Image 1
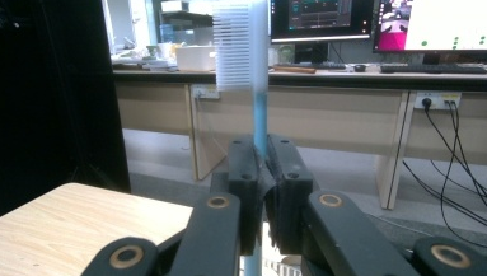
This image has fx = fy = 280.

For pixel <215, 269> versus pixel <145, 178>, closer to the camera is pixel <215, 269>.
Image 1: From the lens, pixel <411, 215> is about 157.3 centimetres away.
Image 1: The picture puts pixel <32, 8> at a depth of 115.3 centimetres.
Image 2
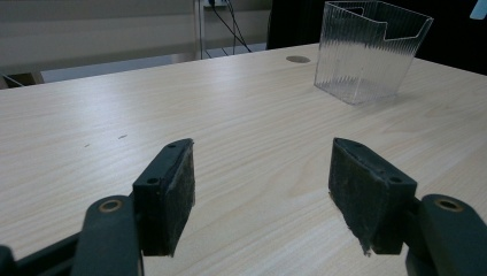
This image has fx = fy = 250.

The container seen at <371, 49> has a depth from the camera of 29.5 centimetres.
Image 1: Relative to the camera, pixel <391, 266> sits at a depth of 5.3 centimetres.
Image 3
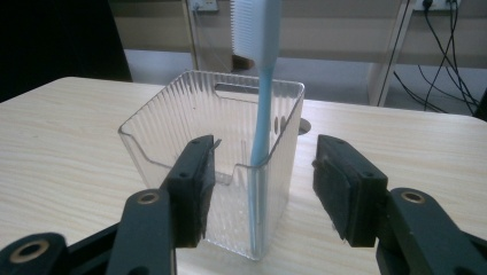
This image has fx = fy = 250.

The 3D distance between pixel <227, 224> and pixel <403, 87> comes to 202.4 centimetres.
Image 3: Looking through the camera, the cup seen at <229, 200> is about 16.7 centimetres away.
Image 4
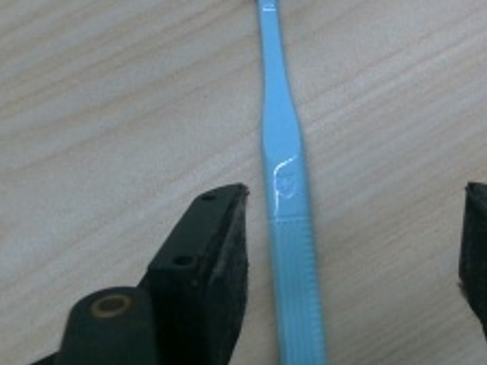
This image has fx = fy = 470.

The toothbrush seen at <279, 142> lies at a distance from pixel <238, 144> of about 1.4 centimetres.
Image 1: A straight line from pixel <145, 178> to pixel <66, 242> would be 164.0 centimetres long.
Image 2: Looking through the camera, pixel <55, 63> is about 129.9 centimetres away.
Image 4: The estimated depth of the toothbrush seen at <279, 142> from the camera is 14.1 centimetres.
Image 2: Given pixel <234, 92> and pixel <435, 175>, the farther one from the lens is pixel <234, 92>.
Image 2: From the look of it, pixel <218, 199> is 19.5 centimetres from the camera.
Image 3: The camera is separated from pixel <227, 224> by 18.6 centimetres.
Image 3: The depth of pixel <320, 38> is 143.1 centimetres.
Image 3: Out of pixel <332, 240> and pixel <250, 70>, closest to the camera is pixel <332, 240>.
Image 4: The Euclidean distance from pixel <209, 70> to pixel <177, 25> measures 1.9 centimetres.
